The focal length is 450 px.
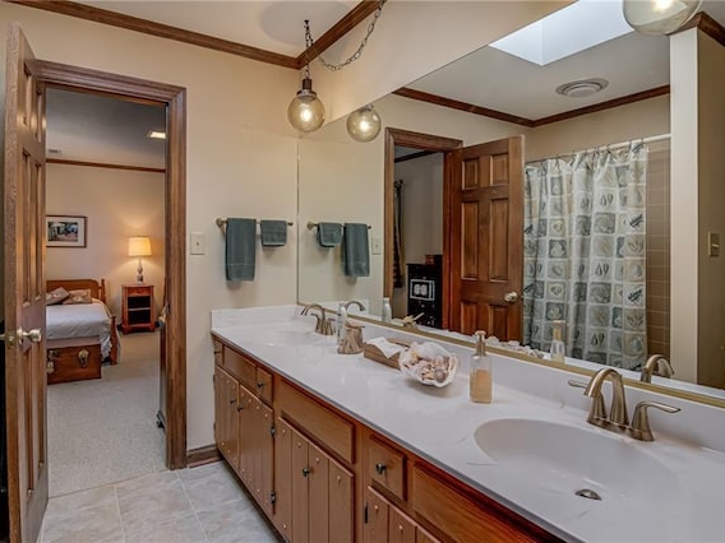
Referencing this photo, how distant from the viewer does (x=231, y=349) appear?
2362 mm

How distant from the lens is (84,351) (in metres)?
4.32

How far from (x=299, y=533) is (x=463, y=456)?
37.6 inches

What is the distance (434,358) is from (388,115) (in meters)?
1.29

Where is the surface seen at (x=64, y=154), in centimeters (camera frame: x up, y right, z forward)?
(155, -397, 583)

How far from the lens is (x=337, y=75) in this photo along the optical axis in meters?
2.60

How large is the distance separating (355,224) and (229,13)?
4.26ft

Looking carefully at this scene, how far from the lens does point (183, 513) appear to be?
2160mm

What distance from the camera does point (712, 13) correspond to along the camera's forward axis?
1193 millimetres

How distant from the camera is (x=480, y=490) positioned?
3.04ft

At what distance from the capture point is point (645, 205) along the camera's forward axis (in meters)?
1.29

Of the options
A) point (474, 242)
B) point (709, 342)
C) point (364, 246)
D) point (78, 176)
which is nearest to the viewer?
point (709, 342)

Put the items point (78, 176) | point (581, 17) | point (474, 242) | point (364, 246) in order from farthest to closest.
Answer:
point (78, 176) > point (364, 246) > point (474, 242) > point (581, 17)

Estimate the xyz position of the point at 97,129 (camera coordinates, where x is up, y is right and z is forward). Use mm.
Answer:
(1492, -2778, 4606)

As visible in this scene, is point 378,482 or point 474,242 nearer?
point 378,482

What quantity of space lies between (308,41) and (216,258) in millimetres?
1384

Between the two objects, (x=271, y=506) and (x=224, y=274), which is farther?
(x=224, y=274)

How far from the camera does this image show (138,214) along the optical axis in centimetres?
674

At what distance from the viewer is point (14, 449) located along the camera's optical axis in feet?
5.06

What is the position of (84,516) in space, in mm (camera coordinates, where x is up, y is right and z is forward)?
(-1183, -1338, 2114)

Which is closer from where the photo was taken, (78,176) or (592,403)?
(592,403)

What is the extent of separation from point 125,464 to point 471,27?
293cm

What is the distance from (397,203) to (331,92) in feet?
2.93
